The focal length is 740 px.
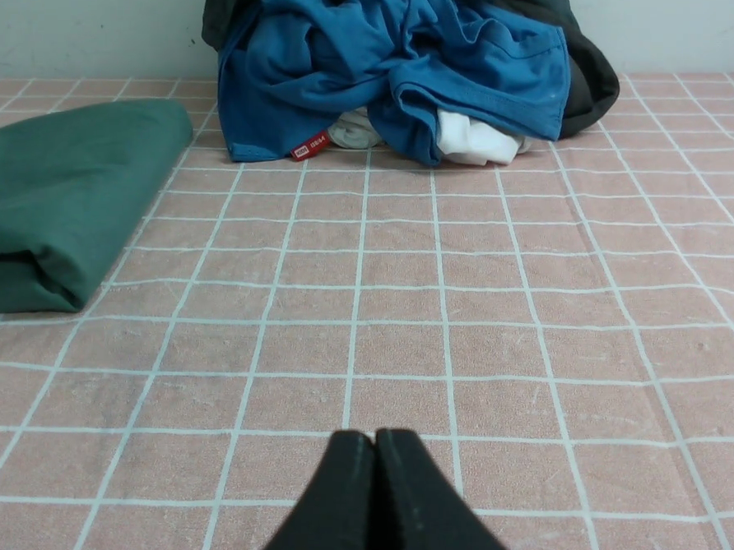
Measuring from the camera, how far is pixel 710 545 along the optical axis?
0.966ft

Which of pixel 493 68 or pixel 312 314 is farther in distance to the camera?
pixel 493 68

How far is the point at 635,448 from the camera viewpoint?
1.105 ft

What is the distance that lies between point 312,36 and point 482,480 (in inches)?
14.19

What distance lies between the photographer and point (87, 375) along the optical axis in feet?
1.21

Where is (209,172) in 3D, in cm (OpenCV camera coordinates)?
(-12.1, -7.9, 57.3)

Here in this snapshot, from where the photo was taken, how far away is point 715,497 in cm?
31.5

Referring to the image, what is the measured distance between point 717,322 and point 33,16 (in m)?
0.68

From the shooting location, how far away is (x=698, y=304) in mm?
432

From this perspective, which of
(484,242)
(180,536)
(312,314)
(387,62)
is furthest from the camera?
(387,62)

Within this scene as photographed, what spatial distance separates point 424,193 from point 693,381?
0.23m

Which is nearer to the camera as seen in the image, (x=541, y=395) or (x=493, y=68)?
(x=541, y=395)

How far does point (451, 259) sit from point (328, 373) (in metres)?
0.13

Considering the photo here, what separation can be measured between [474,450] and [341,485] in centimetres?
24.8

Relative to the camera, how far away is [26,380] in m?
0.36

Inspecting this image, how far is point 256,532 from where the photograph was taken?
289mm

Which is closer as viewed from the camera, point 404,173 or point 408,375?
point 408,375

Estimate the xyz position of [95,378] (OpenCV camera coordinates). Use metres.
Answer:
(-0.135, 0.051, 0.367)

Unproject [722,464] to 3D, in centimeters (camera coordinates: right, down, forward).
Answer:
(15.5, 8.3, 33.0)

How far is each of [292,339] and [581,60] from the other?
0.39m

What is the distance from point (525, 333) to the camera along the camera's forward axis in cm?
40.4

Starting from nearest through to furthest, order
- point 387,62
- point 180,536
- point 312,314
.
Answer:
1. point 180,536
2. point 312,314
3. point 387,62

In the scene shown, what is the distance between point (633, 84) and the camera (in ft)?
2.46
